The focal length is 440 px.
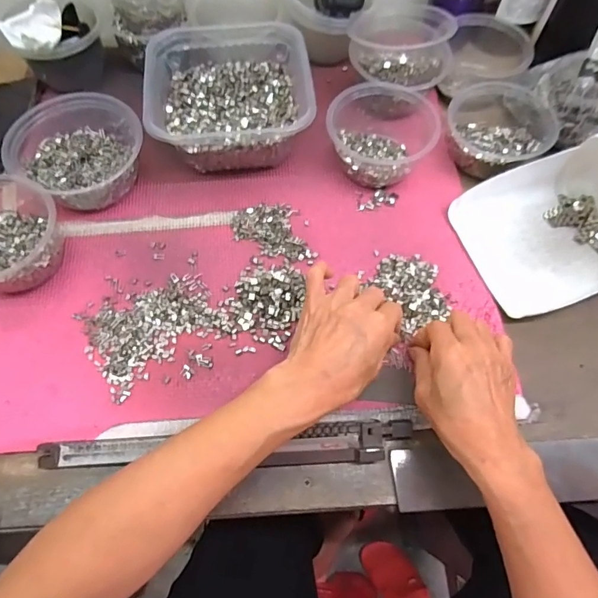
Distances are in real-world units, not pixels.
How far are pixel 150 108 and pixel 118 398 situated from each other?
292mm

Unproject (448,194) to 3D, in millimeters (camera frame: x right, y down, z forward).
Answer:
(167, -116, 498)

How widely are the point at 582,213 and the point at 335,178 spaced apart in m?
0.268

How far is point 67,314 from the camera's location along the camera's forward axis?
1.398 feet

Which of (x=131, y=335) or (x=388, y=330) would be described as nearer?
(x=388, y=330)

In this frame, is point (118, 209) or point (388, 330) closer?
point (388, 330)

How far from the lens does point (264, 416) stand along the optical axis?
0.311m

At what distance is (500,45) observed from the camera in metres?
0.610

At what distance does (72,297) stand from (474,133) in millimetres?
485

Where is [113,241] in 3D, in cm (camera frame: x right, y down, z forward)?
(-19.6, -6.1, 46.3)

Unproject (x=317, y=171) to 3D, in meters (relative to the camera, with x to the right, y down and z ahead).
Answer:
(0.021, -0.145, 0.508)

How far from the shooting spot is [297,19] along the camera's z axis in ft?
1.768

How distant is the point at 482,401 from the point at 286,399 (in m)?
0.142

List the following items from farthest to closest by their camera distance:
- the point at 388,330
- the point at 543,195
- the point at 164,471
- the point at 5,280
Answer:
the point at 543,195 → the point at 5,280 → the point at 388,330 → the point at 164,471

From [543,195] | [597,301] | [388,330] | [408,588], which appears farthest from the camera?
[408,588]

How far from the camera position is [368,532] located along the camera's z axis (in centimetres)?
100.9

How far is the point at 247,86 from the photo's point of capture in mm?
523

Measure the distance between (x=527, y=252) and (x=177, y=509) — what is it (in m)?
0.414

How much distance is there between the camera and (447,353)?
0.336 metres

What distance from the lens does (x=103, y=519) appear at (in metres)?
0.271

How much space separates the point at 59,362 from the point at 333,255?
0.929ft

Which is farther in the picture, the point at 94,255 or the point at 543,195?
the point at 543,195

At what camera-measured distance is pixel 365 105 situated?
53.2cm
